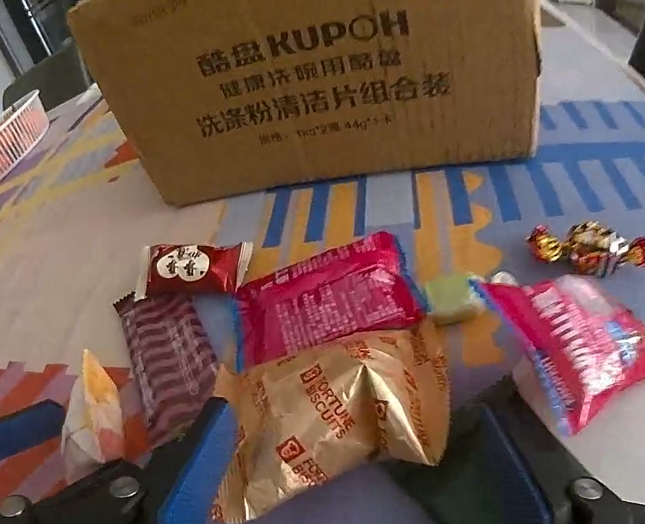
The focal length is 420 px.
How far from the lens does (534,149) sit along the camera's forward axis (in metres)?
0.209

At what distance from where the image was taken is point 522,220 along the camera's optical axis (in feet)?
0.615

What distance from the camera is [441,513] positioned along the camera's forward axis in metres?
0.109

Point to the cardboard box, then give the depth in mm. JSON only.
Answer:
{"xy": [309, 72], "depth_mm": 190}

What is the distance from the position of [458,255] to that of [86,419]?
171 mm

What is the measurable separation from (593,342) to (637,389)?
1.68 inches

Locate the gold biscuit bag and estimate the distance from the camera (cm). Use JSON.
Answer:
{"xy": [343, 420], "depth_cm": 11.0}

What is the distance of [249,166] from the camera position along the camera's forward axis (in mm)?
241

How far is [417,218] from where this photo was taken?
0.680 ft

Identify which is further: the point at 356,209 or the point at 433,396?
the point at 356,209

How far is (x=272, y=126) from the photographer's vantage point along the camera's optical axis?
21.7 cm

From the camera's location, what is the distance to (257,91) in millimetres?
201

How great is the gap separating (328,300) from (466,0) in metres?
0.144

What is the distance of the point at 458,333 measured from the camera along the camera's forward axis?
0.158m

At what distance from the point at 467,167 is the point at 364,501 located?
0.592 feet

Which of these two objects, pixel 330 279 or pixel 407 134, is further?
pixel 407 134

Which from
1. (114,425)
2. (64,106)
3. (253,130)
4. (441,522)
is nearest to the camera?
(441,522)

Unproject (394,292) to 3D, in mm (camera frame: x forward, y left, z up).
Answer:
(164, -28, -12)

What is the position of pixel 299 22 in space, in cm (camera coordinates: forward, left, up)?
(17.0, 1.2, 11.0)
